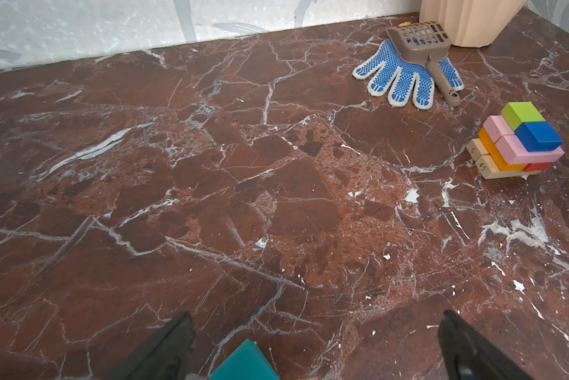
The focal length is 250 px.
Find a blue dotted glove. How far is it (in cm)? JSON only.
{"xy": [407, 74], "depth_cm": 40.2}
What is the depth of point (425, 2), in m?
0.476
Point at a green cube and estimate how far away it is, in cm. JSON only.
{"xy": [519, 112], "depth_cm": 28.7}
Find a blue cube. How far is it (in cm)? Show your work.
Location: (538, 137)
Opposite edges: (538, 121), (539, 151)
Size in the image = √((539 − 538)² + (151 − 121)²) = 30 px
Actual size ≈ 3.3 cm
Depth = focal length × actual size ÷ size in the image = 250 × 3.3 ÷ 30 = 27.5 cm
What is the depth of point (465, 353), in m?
0.077
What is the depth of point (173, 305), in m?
0.212
